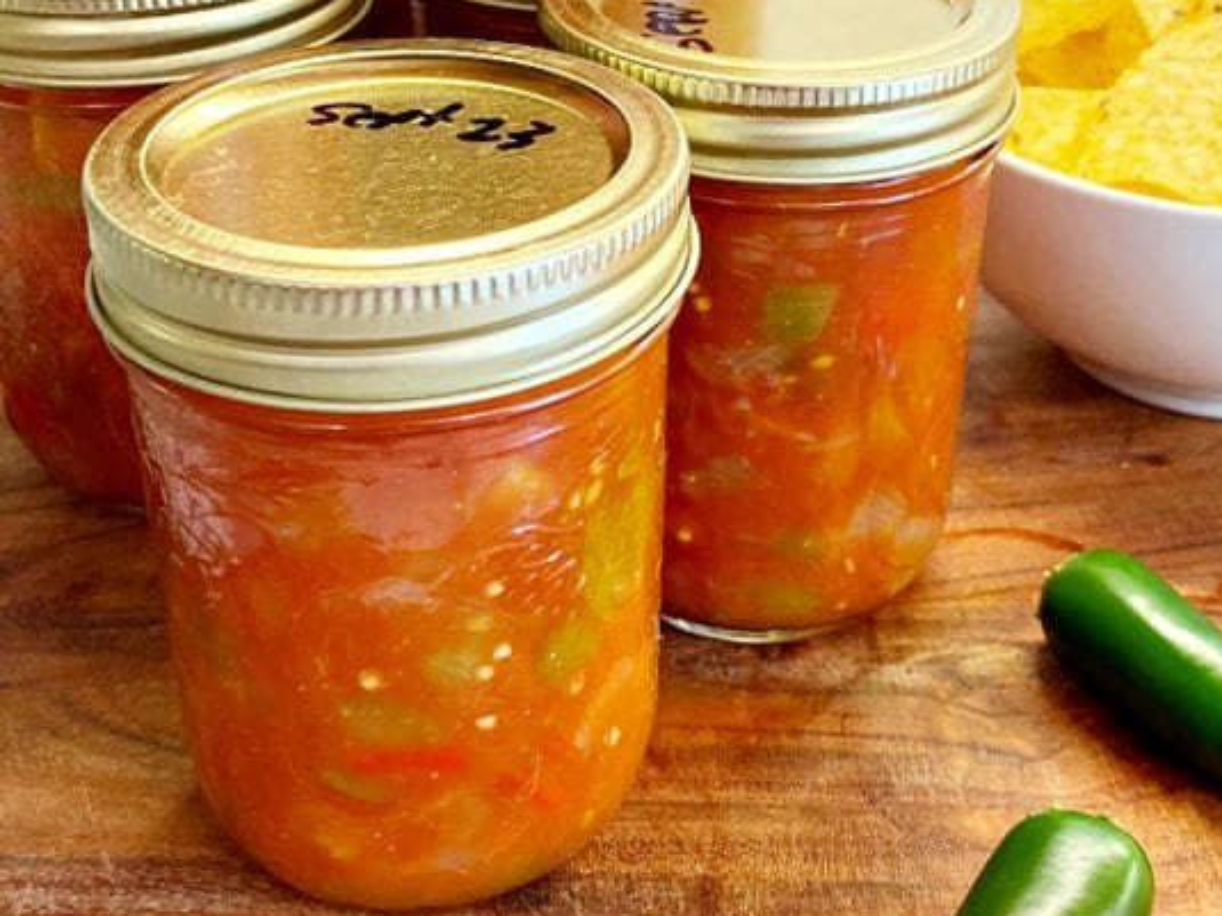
The image puts the green jalapeno pepper at pixel 1198,690 at a depth of 0.415 metres.
The distance separating the green jalapeno pepper at pixel 1198,690 and the gold metal jar lid at pixel 387,222 is roughly 0.134 metres.
Looking through the camera, the glass mason jar at pixel 400,446 is about 0.361 metres away.
The camera sees the gold metal jar lid at pixel 387,222 at a depth of 0.372 metres.
Measured from the camera, point 282,588 is 0.370 metres away.
The distance between the lens and point 885,126 is 0.408 metres.
